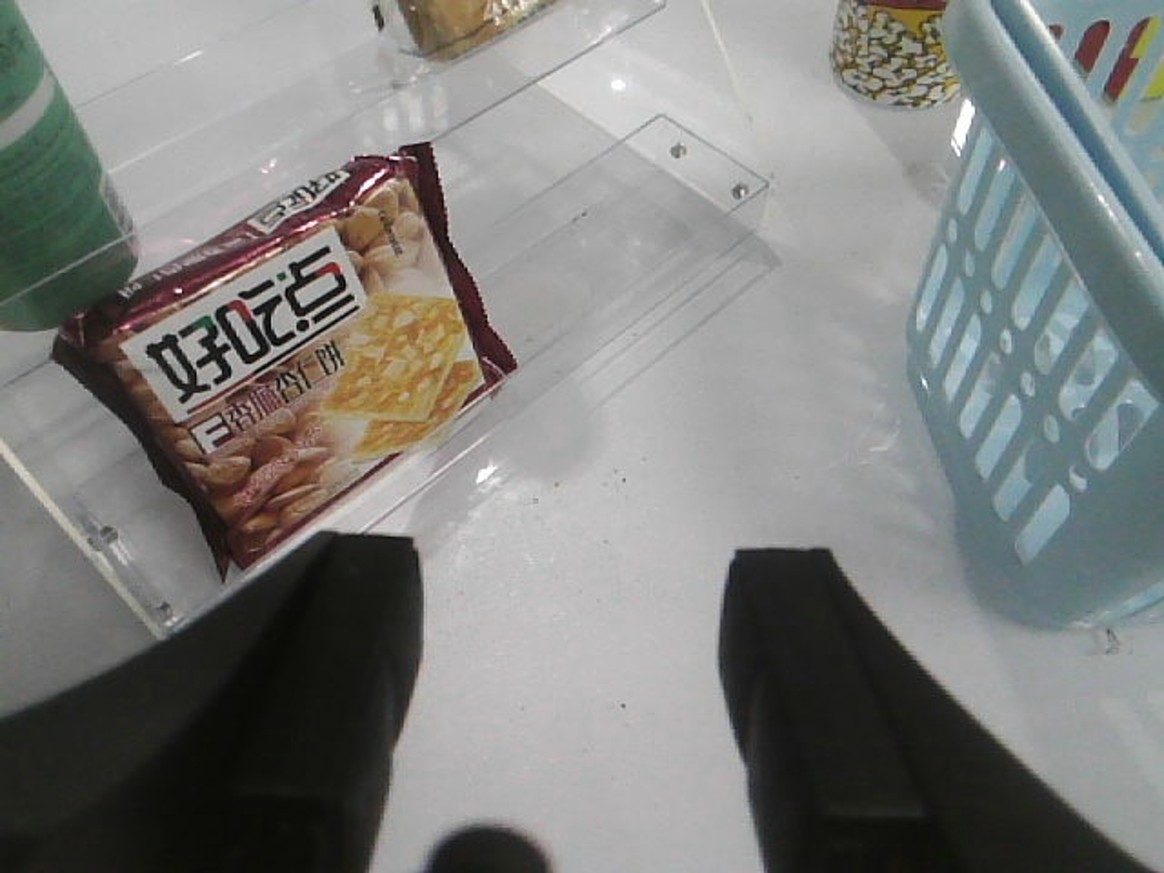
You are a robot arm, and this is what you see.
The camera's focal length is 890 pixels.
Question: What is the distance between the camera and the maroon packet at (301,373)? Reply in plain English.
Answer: About 32.7 centimeters.

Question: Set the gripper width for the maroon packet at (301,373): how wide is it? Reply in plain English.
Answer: Probably around 13.6 centimeters.

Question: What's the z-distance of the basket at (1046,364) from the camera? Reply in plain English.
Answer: The depth is 30.5 centimeters.

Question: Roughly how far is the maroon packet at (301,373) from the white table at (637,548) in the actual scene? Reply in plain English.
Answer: Somewhere around 15.5 centimeters.

